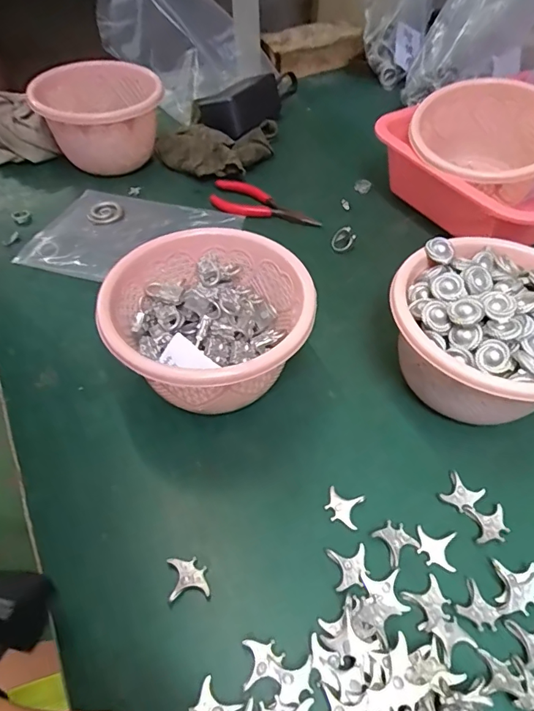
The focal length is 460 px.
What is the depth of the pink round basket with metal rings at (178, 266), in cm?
36.2
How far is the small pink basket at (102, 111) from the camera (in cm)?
57.4
